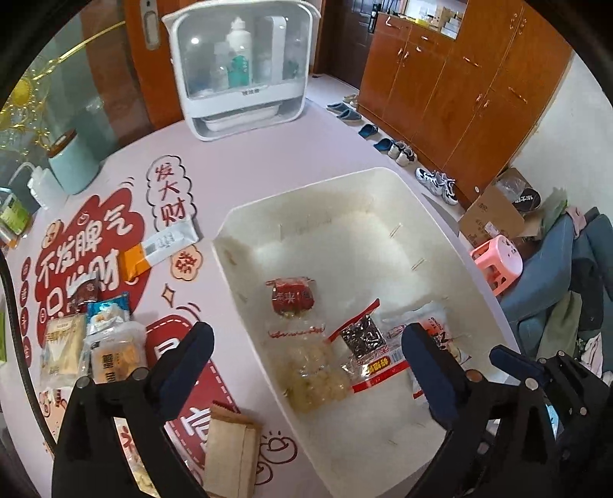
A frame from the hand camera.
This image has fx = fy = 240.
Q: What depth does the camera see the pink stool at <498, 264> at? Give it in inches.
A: 36.4 inches
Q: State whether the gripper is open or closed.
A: Open
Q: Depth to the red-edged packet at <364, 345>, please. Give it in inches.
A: 9.4 inches
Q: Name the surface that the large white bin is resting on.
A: A table with a printed tablecloth
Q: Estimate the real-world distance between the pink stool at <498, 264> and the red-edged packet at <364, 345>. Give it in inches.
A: 46.0 inches
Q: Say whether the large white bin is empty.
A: No, it isn't
